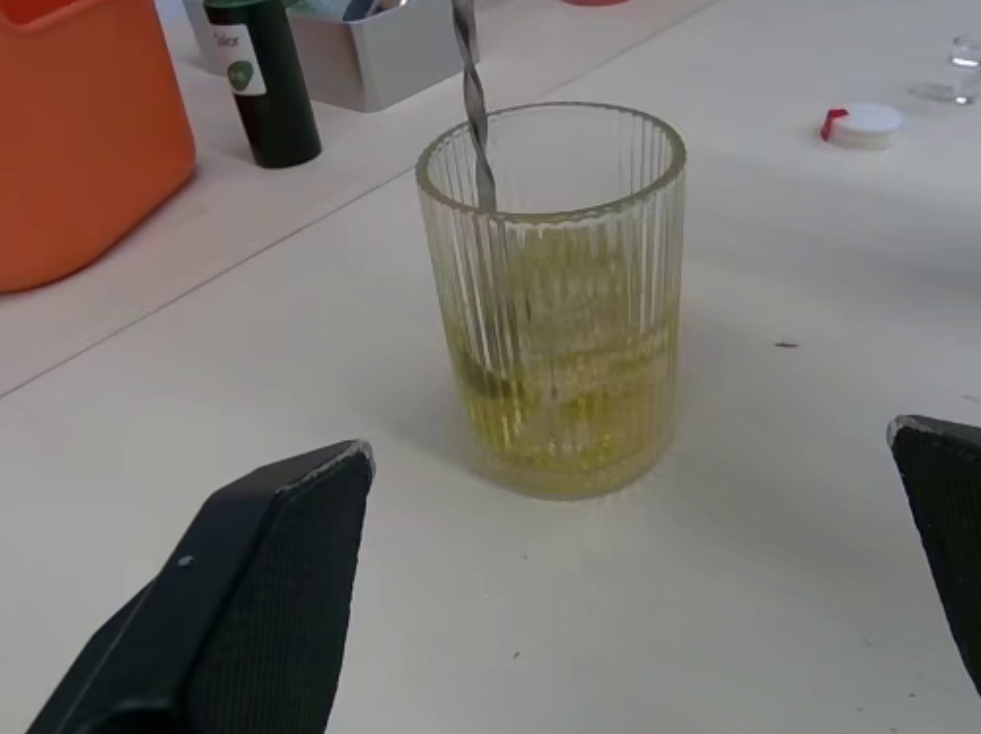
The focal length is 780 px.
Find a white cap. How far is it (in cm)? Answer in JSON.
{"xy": [856, 124], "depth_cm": 39.2}
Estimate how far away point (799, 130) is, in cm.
41.5
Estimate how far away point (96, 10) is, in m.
0.327
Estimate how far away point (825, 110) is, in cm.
43.2
